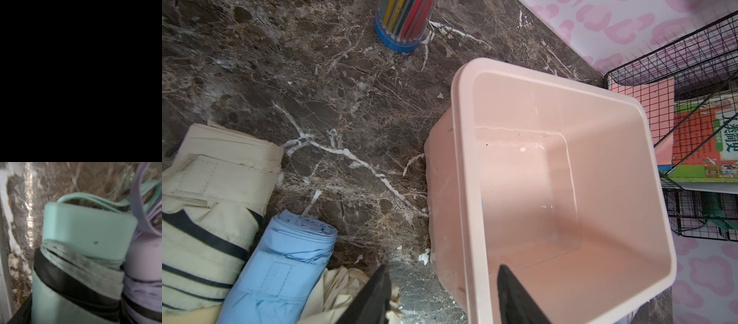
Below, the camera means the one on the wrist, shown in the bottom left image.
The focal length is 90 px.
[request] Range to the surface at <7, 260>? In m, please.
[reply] 0.071 m
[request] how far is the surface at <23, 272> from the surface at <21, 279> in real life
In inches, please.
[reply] 0.4 in
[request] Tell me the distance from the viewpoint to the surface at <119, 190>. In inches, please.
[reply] 2.8 in
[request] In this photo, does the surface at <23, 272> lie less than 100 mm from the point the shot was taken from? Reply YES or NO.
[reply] YES
